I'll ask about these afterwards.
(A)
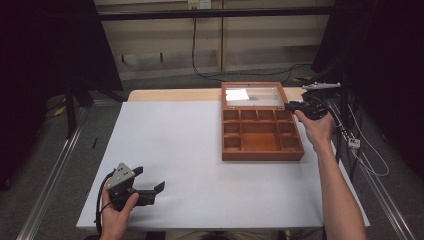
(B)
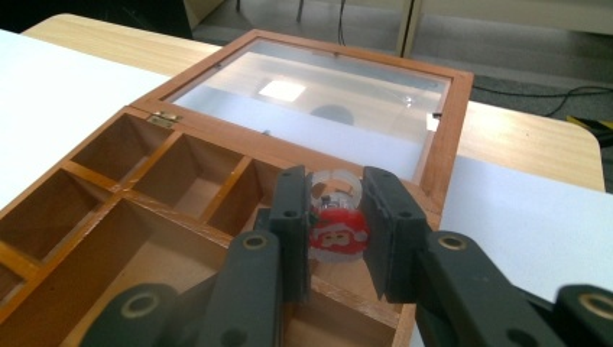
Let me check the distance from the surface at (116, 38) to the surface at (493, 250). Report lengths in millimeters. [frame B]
557
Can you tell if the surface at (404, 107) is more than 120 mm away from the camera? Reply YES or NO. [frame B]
YES
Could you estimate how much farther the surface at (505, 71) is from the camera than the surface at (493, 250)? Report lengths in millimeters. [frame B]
1167
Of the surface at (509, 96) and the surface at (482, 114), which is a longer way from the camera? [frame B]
surface at (509, 96)
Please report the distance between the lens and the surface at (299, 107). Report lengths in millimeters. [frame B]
312
